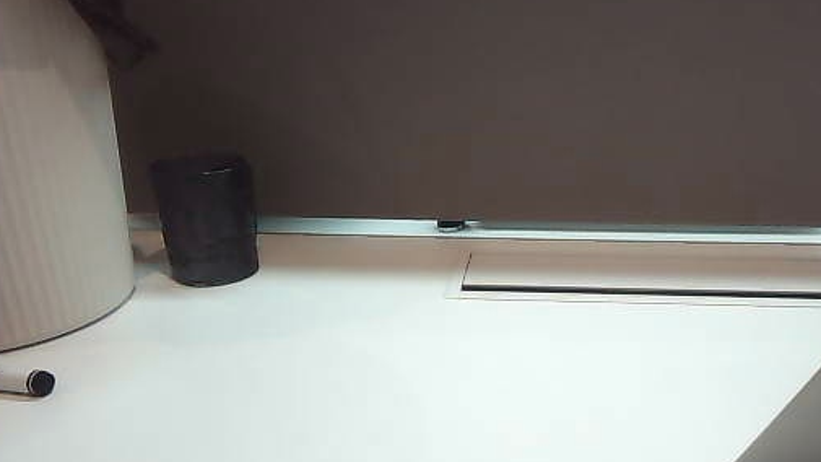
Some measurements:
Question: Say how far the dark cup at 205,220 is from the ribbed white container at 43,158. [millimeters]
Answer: 138 millimeters

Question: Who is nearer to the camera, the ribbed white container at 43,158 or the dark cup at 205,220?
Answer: The ribbed white container

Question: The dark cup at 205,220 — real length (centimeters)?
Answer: 11.1 centimeters

